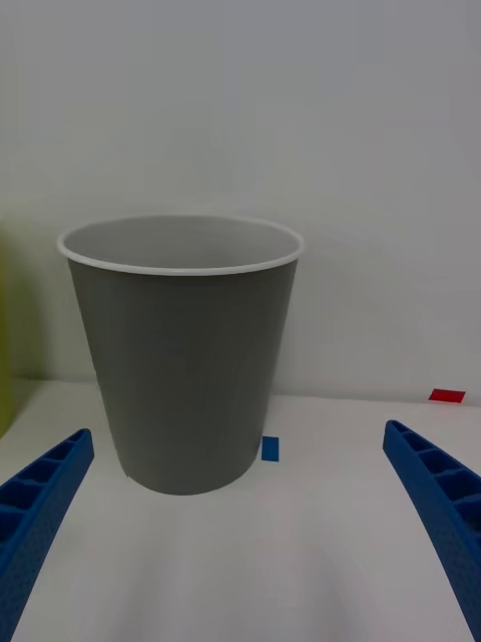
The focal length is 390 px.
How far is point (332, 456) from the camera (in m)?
0.43
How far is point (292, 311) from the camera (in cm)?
48.2
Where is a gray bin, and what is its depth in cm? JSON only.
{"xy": [184, 342], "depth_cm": 28.4}
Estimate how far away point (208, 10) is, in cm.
35.3
